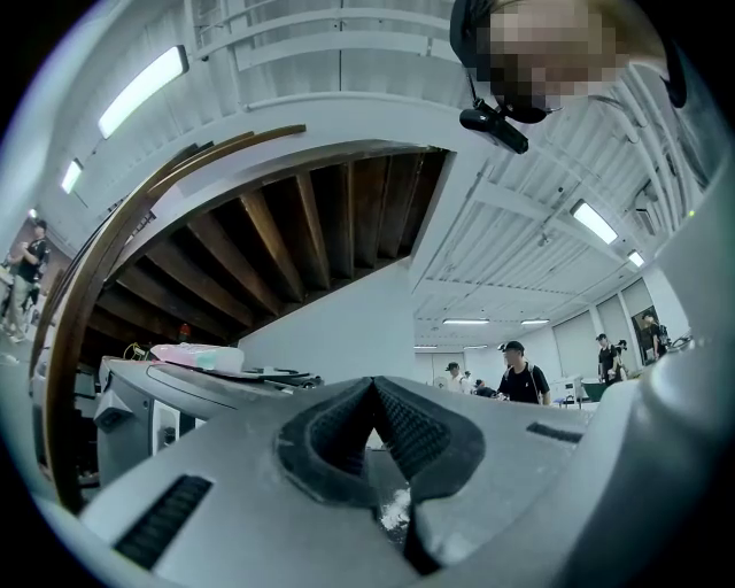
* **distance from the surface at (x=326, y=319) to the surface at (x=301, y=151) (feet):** 4.7
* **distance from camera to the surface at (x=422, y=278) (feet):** 7.6
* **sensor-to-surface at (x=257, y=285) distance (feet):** 3.9
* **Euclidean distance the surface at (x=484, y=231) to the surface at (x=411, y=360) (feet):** 5.5
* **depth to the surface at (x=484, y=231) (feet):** 5.8
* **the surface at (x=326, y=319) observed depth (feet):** 5.6
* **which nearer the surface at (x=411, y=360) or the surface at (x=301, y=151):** surface at (x=301, y=151)
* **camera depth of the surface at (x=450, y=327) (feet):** 14.6
